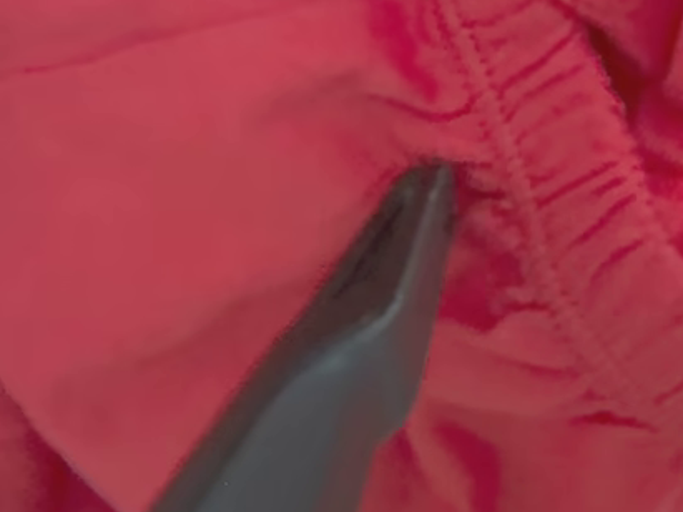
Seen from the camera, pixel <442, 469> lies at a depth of 109 mm.
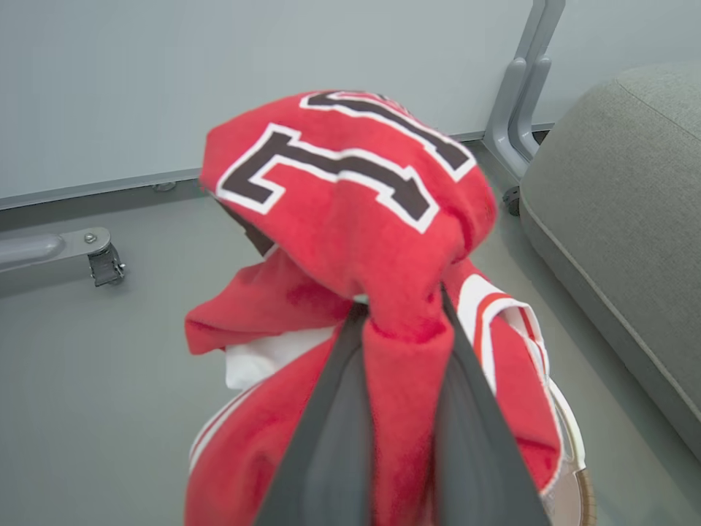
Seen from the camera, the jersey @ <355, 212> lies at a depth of 69 mm.
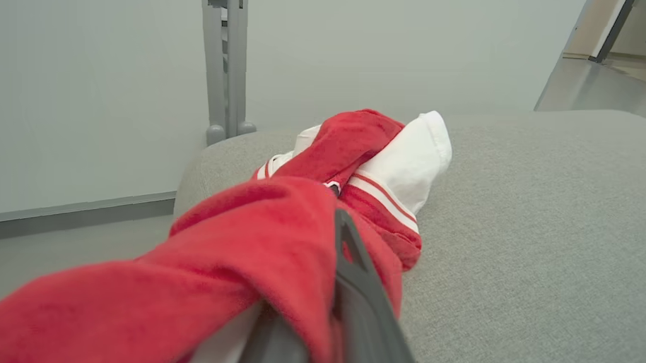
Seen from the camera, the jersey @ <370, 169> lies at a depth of 281 mm.
